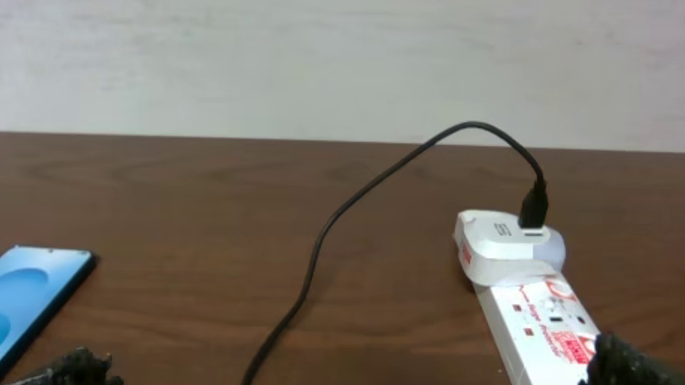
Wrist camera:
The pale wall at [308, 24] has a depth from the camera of 56 centimetres.
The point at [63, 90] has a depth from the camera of 59 centimetres.
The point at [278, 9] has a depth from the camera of 55 centimetres.
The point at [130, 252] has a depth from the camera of 40 centimetres.
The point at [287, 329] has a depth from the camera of 33 centimetres.
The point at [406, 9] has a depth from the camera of 56 centimetres.
